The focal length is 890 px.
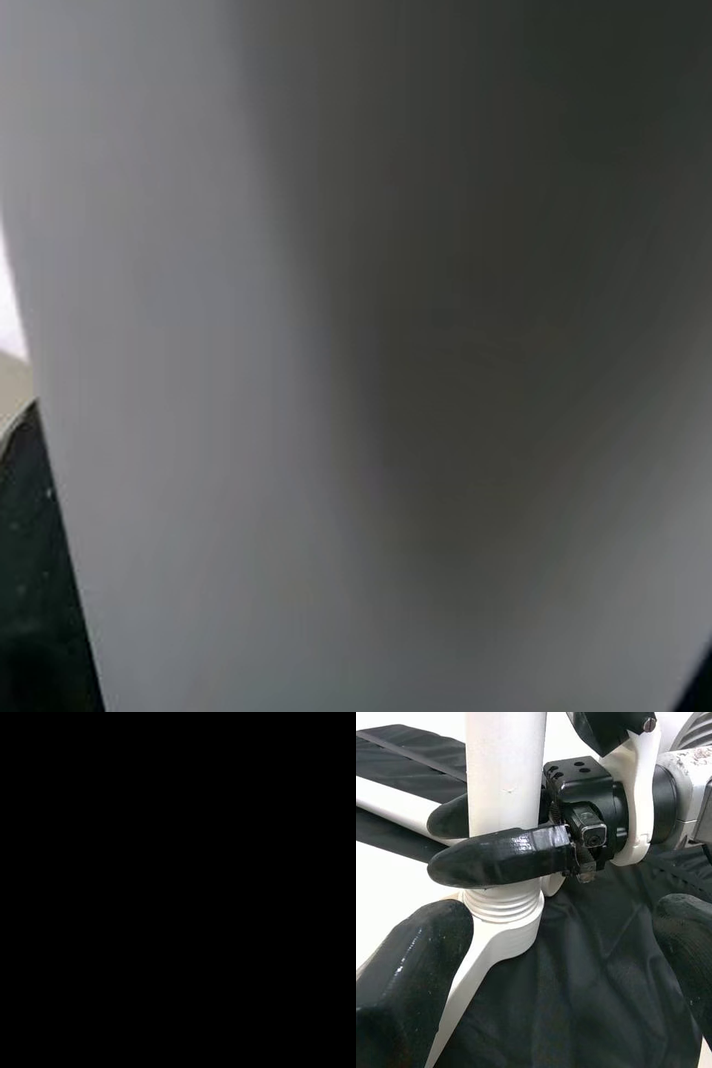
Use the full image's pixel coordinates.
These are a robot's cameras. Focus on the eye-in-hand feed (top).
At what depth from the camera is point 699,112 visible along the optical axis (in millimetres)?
51

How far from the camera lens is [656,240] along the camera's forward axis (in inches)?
2.14

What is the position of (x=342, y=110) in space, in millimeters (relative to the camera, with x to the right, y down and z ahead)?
(-1, -13, 48)

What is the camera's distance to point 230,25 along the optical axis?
46mm

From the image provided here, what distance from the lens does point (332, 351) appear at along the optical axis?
0.06 meters

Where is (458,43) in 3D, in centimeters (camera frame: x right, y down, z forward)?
(0.5, -1.6, 4.6)

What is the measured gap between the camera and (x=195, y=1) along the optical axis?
0.150 feet

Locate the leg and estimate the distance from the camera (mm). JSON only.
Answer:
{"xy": [419, 251], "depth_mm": 52}

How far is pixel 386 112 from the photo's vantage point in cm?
4.8

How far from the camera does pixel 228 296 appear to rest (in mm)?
55

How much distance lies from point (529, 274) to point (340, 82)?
1.6 centimetres

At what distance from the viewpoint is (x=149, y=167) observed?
51mm
